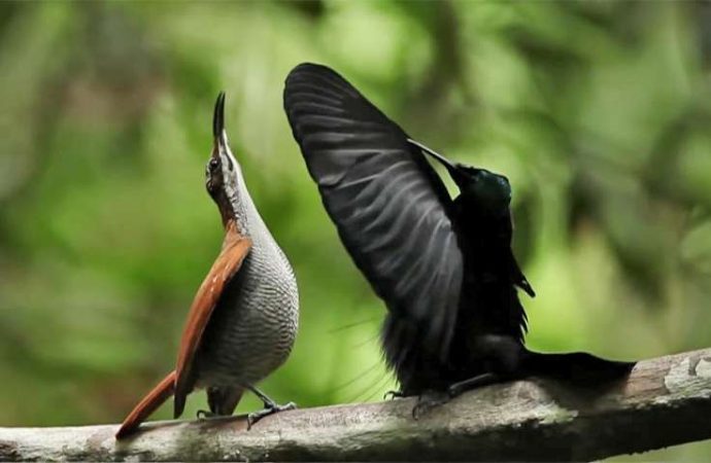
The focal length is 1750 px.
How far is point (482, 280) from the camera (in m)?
1.201
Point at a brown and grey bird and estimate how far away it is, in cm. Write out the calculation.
Pixel: (231, 306)
Opposite edges: (215, 414), (222, 93)
Span in pixels = √((222 − 215)² + (414 − 93)²) = 321 px
Real span ≈ 22.6 cm
Depth = focal length × real span / span in pixels = 1750 × 22.6 / 321 = 123.2 cm
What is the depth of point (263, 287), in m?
1.226
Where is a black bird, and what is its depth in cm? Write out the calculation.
Pixel: (424, 246)
Opposite edges: (297, 67), (519, 376)
Span in pixels = √((519 − 297)² + (376 − 67)²) = 380 px
Real span ≈ 25.3 cm
Depth = focal length × real span / span in pixels = 1750 × 25.3 / 380 = 116.5 cm
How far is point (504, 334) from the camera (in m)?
1.198
